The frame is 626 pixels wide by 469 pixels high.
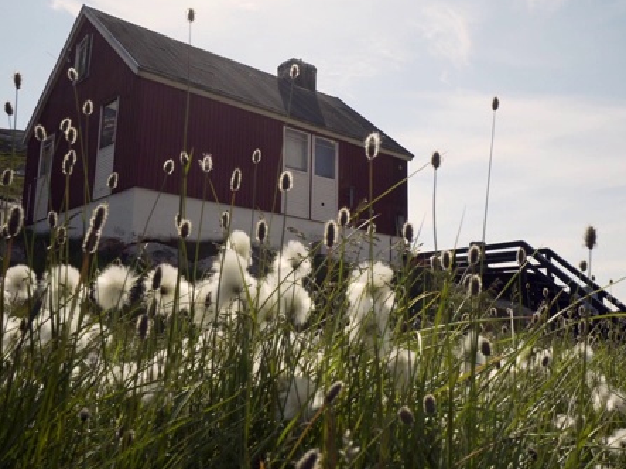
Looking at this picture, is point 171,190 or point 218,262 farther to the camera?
point 171,190

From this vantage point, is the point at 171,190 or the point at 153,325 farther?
the point at 171,190

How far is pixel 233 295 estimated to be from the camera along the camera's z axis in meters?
2.81

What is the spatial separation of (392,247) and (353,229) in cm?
55

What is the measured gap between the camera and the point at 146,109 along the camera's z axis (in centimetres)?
2073

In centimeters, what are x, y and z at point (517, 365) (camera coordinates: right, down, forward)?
(78, 50, 287)

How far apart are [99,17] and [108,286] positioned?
22.3 metres

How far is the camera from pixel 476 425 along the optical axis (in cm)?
249

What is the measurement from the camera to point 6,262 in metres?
2.12

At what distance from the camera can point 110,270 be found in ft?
9.90

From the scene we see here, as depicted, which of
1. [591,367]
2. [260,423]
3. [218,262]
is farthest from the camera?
[591,367]

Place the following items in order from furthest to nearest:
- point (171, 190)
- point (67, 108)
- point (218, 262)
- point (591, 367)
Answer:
1. point (67, 108)
2. point (171, 190)
3. point (591, 367)
4. point (218, 262)

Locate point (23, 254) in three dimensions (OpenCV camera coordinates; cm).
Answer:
(-612, 43, 1667)

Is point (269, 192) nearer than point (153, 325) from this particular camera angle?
No

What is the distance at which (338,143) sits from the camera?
83.4 feet

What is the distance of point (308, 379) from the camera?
2.34 m

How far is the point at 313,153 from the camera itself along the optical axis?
80.6 feet

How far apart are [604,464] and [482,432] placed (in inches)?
37.7

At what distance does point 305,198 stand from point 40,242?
926 centimetres

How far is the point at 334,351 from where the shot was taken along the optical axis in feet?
8.79

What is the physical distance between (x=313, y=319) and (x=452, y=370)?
5.15 ft

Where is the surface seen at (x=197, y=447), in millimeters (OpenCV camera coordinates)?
(-324, 596, 2181)

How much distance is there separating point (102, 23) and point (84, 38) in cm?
191
